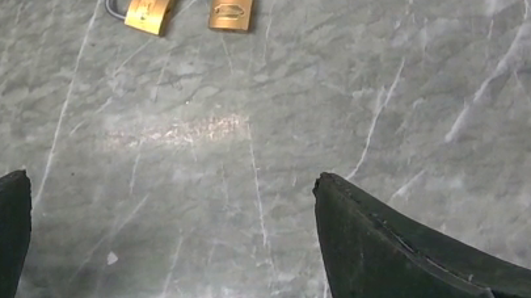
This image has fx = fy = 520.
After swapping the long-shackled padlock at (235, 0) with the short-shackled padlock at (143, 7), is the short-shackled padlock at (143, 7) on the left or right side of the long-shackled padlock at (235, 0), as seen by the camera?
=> right
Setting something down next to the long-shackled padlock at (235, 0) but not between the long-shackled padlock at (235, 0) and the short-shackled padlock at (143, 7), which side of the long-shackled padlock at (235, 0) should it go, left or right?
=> right
